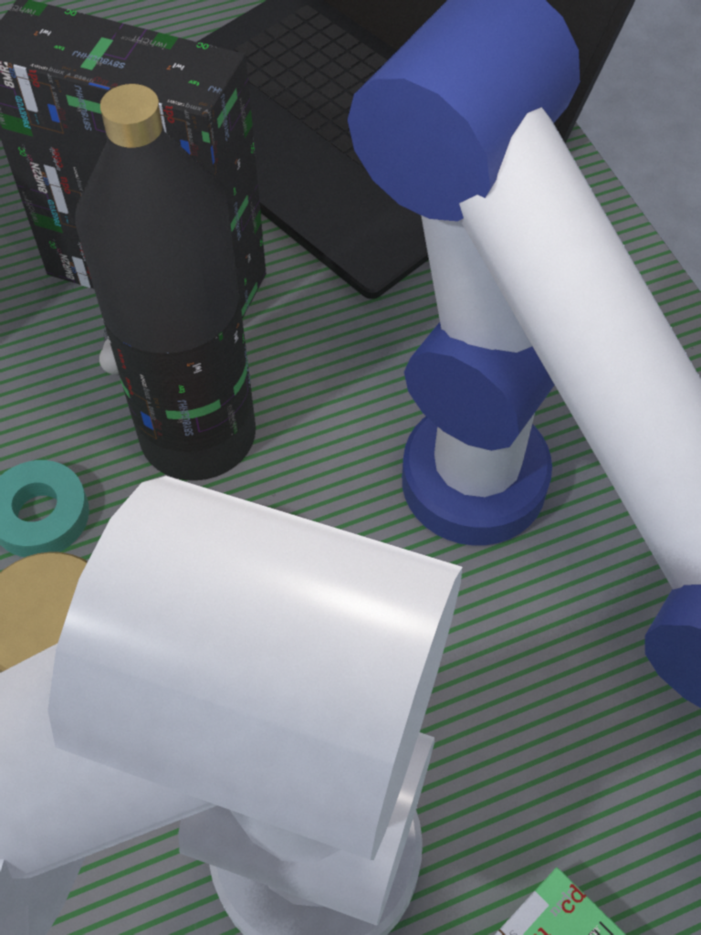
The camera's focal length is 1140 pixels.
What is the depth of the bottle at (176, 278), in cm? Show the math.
True span ≈ 8.6 cm
Endpoints: (97, 301), (234, 262)
Span in pixels = √((234 − 97)² + (301 − 262)²) = 142 px
Depth = focal length × true span ÷ span in pixels = 1140 × 8.6 ÷ 142 = 69.0 cm
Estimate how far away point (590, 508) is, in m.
0.825
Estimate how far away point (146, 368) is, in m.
0.721
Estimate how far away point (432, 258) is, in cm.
62.8
